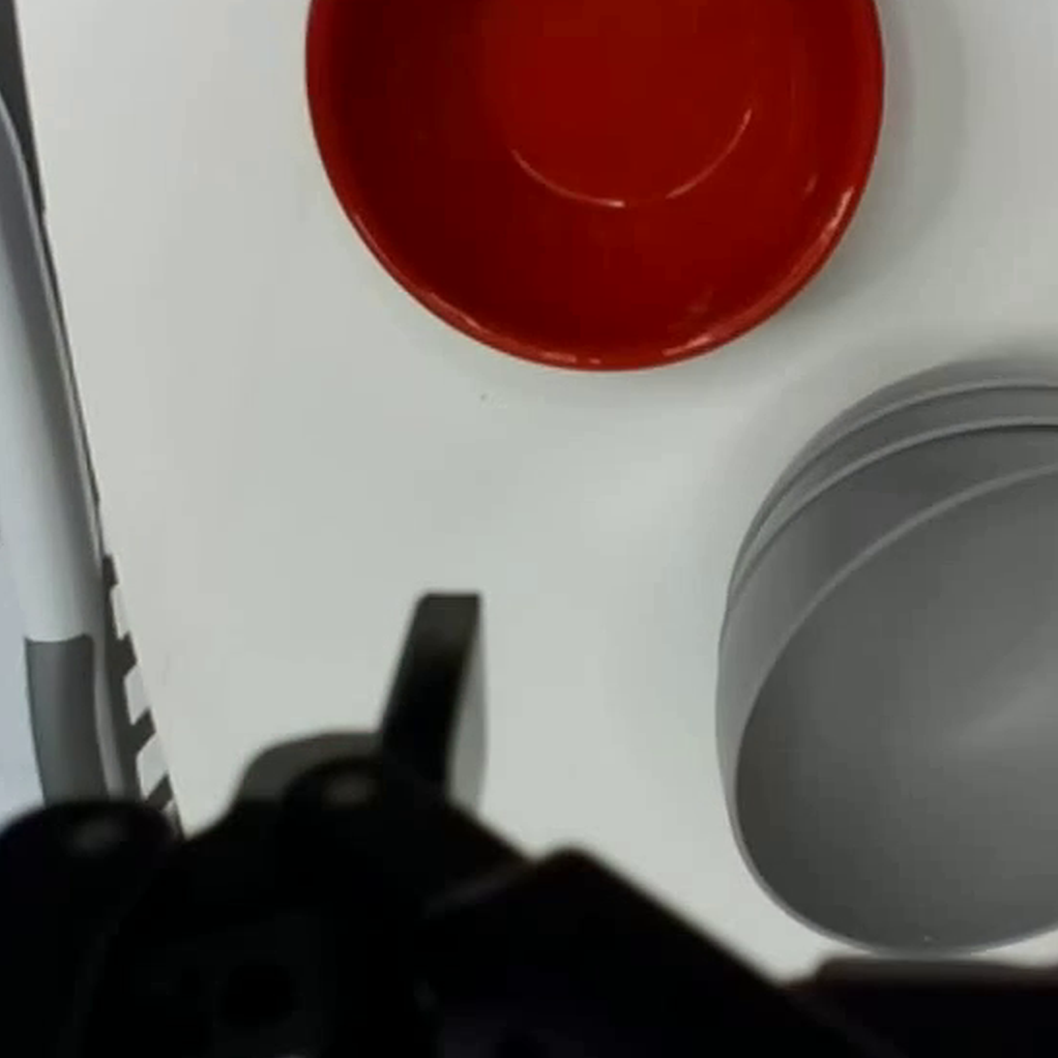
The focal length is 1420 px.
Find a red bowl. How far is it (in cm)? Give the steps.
Position in the image: (594, 43)
Edge pixels: (308, 79), (881, 79)
Size in pixels = 881 - 308 = 573 px
True size ≈ 16.2 cm
Distance from the camera = focal length × true size / size in pixels = 1420 × 16.2 / 573 = 40.1 cm
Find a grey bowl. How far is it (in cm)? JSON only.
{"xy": [1016, 550], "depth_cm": 47.1}
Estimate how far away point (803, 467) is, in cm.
42.4
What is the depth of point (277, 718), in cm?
58.1
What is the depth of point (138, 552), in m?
0.560
